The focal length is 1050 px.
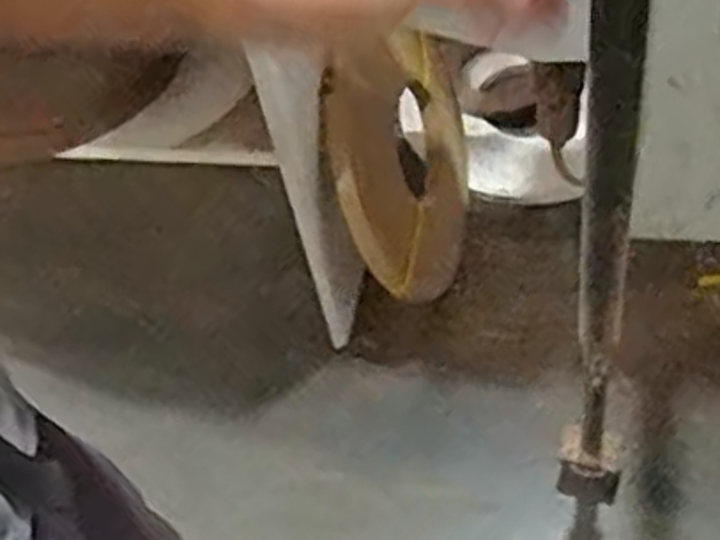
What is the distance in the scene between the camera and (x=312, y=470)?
1.435 m

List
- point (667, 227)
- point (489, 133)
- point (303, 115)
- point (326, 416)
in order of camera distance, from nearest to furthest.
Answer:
point (303, 115) → point (667, 227) → point (326, 416) → point (489, 133)

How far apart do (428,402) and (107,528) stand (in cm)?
80.5

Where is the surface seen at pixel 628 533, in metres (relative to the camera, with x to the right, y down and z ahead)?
(0.336, 0.330, 1.292)

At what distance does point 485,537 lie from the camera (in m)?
1.329

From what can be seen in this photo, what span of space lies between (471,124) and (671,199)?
486 millimetres

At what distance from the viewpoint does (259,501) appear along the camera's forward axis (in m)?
1.402

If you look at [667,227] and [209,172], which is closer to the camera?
[667,227]

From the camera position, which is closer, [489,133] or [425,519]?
[425,519]

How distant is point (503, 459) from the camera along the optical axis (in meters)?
1.409

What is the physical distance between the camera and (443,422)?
4.802 ft

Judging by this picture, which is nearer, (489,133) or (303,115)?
(303,115)

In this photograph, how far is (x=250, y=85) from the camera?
3.825ft

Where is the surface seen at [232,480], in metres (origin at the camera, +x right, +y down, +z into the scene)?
(-0.173, 0.286, 1.424)

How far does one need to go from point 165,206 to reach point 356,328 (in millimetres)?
348

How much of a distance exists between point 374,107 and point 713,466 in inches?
25.44

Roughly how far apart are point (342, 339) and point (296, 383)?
0.305 ft

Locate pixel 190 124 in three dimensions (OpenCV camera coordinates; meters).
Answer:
(-0.194, -0.166, 1.220)

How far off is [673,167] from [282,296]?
1.989 ft

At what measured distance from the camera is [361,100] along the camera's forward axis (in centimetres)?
137.7

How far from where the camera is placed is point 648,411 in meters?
1.383

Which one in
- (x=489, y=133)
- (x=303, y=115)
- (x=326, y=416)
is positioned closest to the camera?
(x=303, y=115)

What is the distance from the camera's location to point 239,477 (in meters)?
1.428
